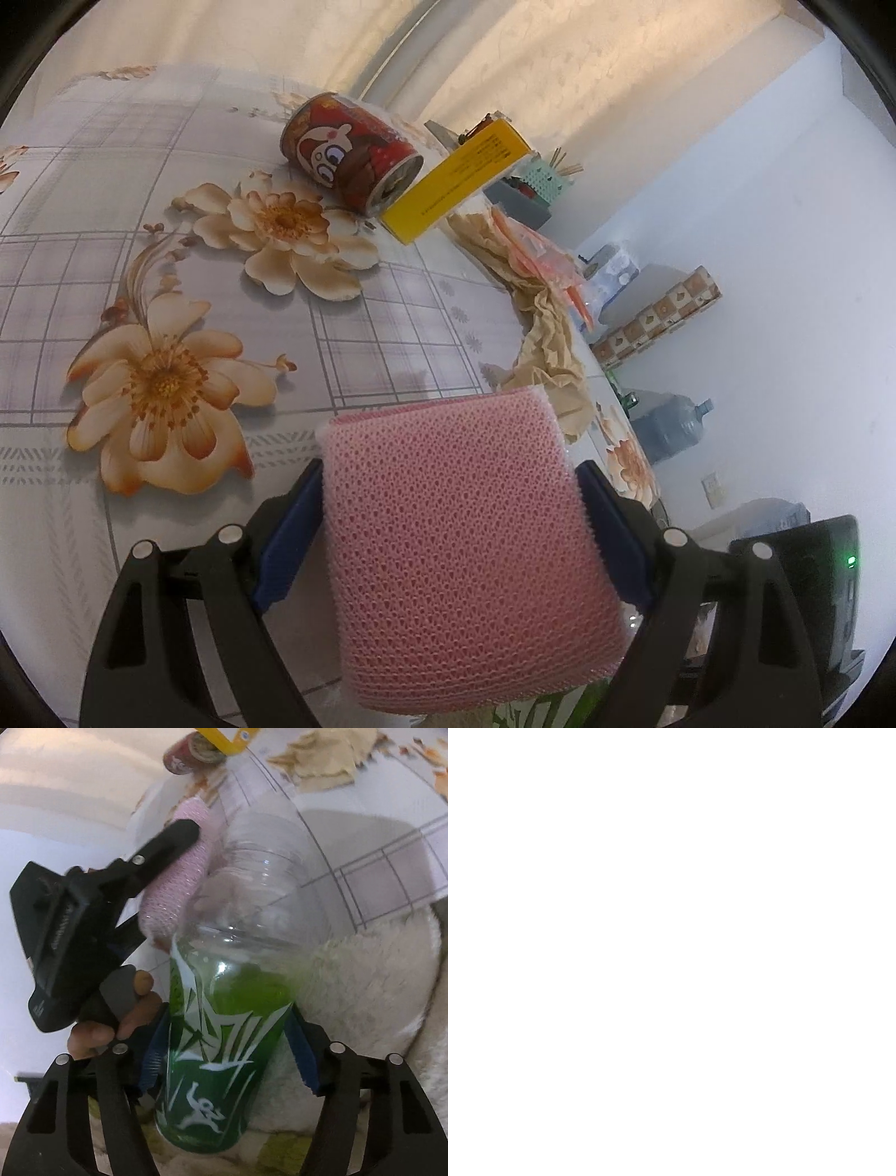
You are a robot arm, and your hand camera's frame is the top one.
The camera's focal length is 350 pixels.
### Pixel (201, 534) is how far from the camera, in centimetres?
About 7.7 centimetres.

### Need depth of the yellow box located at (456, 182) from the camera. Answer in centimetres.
About 19.8 centimetres.

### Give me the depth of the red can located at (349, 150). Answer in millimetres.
About 177 millimetres.

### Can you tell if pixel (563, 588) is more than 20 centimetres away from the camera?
No.

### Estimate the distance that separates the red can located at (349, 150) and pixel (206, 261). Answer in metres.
About 0.114 metres.

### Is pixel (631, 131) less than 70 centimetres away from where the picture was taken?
No.

